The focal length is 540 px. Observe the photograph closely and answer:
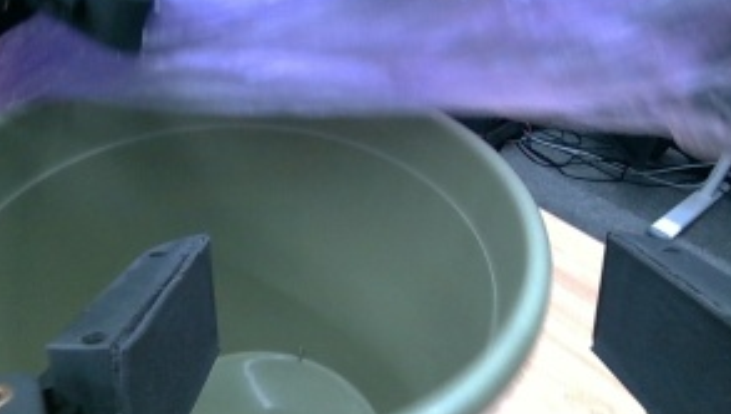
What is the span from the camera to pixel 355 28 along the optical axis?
17.5cm

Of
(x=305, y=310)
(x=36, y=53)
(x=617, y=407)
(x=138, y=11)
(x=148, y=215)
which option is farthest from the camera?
(x=617, y=407)

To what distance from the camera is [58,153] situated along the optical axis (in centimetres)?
22.1

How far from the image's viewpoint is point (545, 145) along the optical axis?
6.788ft

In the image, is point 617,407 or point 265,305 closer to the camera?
point 265,305

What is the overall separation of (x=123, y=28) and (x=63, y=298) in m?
0.121

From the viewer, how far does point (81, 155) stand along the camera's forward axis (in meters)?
0.229

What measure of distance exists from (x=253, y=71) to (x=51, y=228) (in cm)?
11.3

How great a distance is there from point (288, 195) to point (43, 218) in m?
0.105

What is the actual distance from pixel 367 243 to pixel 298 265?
0.040m

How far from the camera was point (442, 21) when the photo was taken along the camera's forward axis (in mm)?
174

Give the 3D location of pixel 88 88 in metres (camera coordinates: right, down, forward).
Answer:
(-0.105, -0.045, 0.204)

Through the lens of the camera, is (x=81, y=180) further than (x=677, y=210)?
No

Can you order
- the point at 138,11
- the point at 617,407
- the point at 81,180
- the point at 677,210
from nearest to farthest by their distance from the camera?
the point at 138,11, the point at 81,180, the point at 617,407, the point at 677,210

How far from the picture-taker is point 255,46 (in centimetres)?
17.9

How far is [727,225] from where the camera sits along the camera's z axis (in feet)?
5.716

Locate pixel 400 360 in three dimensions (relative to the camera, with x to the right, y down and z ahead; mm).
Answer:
(16, 71, 248)

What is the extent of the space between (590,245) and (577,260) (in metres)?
0.031

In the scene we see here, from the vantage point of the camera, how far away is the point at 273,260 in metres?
0.273

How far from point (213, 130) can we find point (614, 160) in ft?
6.537

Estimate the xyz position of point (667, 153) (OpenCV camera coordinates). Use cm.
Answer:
(109.6, -19.4, 198.3)

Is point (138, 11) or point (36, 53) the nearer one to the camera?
point (138, 11)

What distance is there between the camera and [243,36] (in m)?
0.177
